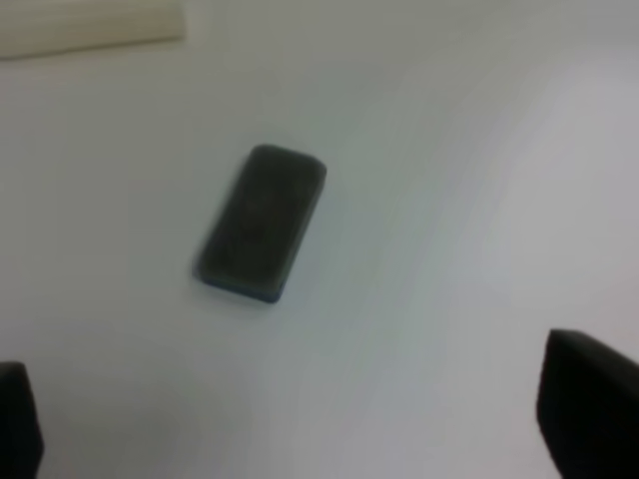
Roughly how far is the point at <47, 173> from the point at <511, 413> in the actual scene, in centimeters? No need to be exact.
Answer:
34
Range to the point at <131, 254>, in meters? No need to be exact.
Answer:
0.40
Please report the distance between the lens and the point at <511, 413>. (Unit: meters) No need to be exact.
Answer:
0.35
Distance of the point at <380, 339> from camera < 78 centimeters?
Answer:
Yes
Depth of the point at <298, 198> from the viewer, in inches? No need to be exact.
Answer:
16
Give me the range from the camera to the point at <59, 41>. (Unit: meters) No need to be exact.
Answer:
0.46
